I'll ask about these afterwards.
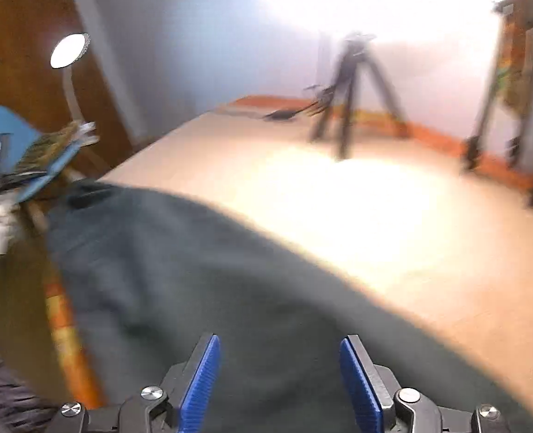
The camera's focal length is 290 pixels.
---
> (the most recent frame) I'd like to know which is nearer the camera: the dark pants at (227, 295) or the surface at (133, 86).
the dark pants at (227, 295)
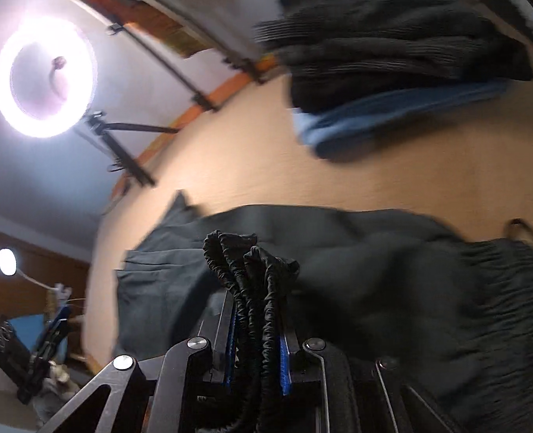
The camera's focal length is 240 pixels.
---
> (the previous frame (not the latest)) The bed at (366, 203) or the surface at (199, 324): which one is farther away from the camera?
the bed at (366, 203)
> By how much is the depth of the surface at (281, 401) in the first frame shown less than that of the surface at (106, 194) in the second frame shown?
60.0cm
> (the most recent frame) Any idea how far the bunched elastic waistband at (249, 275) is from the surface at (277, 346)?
approx. 3.6cm
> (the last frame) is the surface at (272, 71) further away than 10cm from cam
yes
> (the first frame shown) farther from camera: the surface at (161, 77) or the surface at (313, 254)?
the surface at (161, 77)
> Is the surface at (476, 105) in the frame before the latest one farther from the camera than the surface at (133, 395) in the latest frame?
yes
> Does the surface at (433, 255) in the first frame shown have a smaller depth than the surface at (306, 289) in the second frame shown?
no
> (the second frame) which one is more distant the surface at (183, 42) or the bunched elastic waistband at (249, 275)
the surface at (183, 42)
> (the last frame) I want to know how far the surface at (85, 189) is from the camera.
approx. 72.4cm
